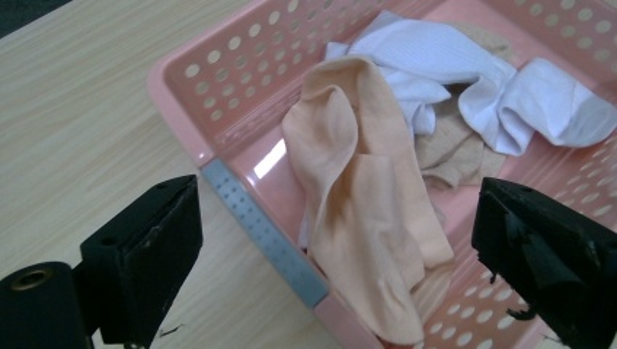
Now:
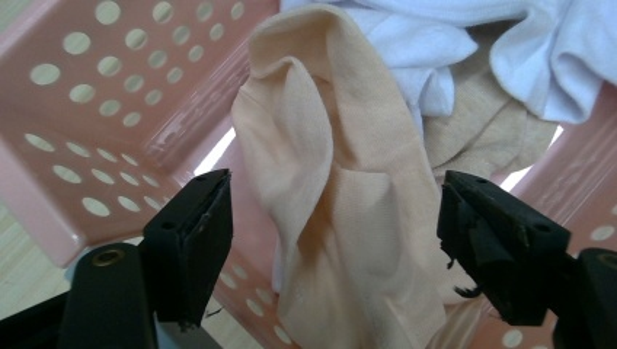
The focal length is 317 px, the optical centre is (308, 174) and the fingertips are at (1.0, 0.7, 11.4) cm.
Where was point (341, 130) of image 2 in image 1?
[361, 133]
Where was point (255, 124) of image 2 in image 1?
[299, 130]
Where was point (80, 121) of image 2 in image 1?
[192, 106]
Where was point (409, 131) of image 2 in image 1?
[405, 137]
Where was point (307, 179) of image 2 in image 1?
[339, 154]
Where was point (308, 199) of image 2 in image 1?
[340, 164]
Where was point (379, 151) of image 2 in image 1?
[385, 148]
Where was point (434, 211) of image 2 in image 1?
[420, 194]
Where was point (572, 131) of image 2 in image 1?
[516, 163]
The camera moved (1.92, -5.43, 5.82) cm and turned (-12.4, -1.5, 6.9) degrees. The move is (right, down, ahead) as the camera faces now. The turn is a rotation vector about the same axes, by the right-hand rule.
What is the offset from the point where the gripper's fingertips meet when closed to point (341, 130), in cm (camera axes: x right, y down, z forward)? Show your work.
Same point in image 1: (361, 133)
Lens distortion: small
Corrected for the turn = (361, 133) rotated by (12.4, 1.5, -6.9) degrees = (363, 53)
Shift in y = 53 − 130 = -77 px
Pixels from centre = 53 − 174 = -121 px
Depth = (focal length × move down − pixels from centre × move ahead) / shift = (317 × (-5.43) − (-121) × 5.82) / (-77) = (-1721.31 − (-704.22)) / (-77) = -1017.09 / (-77) = 13.2 cm
Right of the camera = (x − centre x) × depth / focal length = (341 − 308) × 13.2 / 317 = 1.4 cm
Down from the camera = (y − centre y) × depth / focal length = (130 − 174) × 13.2 / 317 = -1.8 cm
From the fingertips = (right, down, depth) − fingertips = (1.4, -1.8, 13.2) − (1.0, 0.7, 11.4) = (0.4, -2.5, 1.8) cm
Between the fingers? no
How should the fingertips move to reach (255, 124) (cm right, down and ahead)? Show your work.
Same point in image 1: (299, 130)
Lens distortion: small
Corrected for the turn = (299, 130) rotated by (12.4, 1.5, -6.9) degrees = (297, 58)
Shift in y = 58 − 124 = -66 px
Pixels from centre = 58 − 174 = -116 px
Depth = (focal length × move down − pixels from centre × move ahead) / shift = (317 × (-5.43) − (-116) × 5.82) / (-66) = (-1721.31 − (-675.12)) / (-66) = -1046.19 / (-66) = 15.9 cm
Right of the camera = (x − centre x) × depth / focal length = (255 − 308) × 15.9 / 317 = -2.7 cm
Down from the camera = (y − centre y) × depth / focal length = (124 − 174) × 15.9 / 317 = -2.5 cm
From the fingertips = (right, down, depth) − fingertips = (-2.7, -2.5, 15.9) − (1.0, 0.7, 11.4) = (-3.7, -3.2, 4.5) cm
Between the fingers? no
